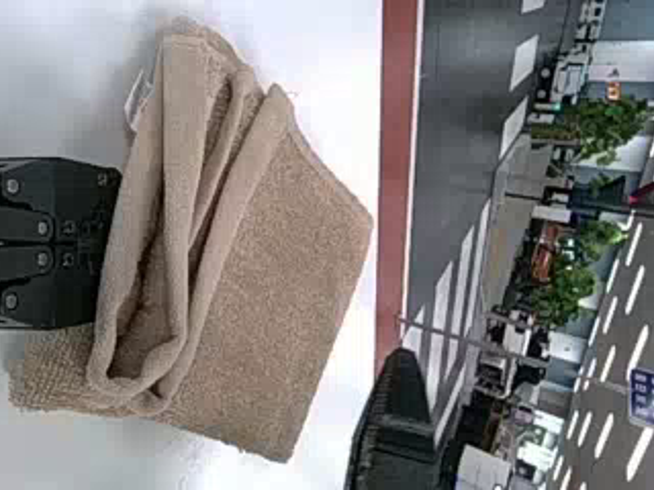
### What is the distance between the spot at pixel column 411, row 188 and the spot at pixel column 426, row 335, measured point to point? In m, please. Leave out the unit.
1.95

### Quick one: depth of the spot at pixel column 411, row 188? In m, please. Leave out the unit.
3.42

### How far does the camera sit from the spot at pixel column 601, row 115? In m, please. Leave out the unit.
8.26

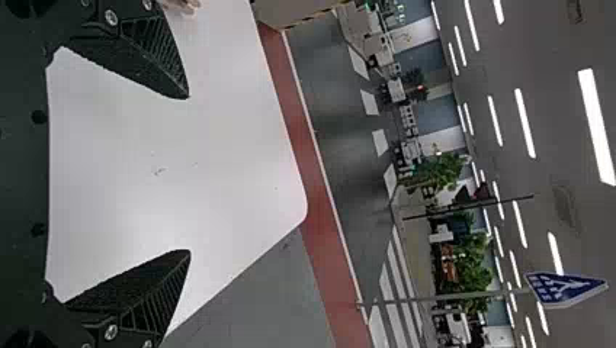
### What is the distance between the spot at pixel column 484, row 145 and the spot at pixel column 469, row 86, measured point to point? In m, please. Leave out the unit.
1.99

### Quick one: depth of the spot at pixel column 469, row 86? In m, please. Leave out the unit.
10.12

### How far does the camera sit from the spot at pixel column 485, row 87? In m, please. Leave out the unit.
8.03

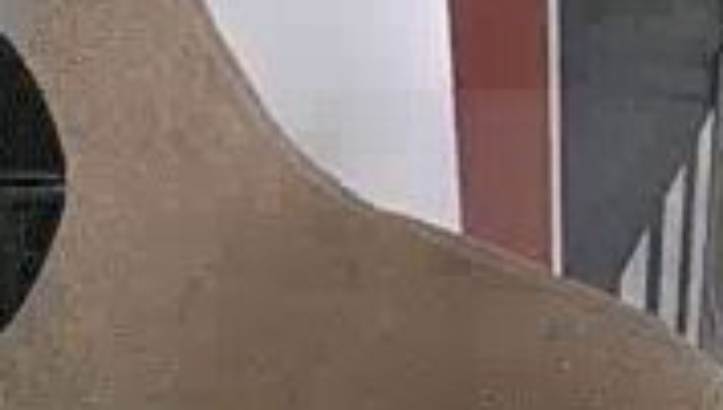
### What is the distance between the spot at pixel column 343, row 172 and the spot at pixel column 676, row 42, measured point to point? In m, please. Leave out the unit.
5.03

### Quick one: depth of the spot at pixel column 562, row 18? In m, please. Leave out the unit.
3.37

### How far does the camera sit from the spot at pixel column 347, row 107? In m, please. Leave out the unit.
0.42

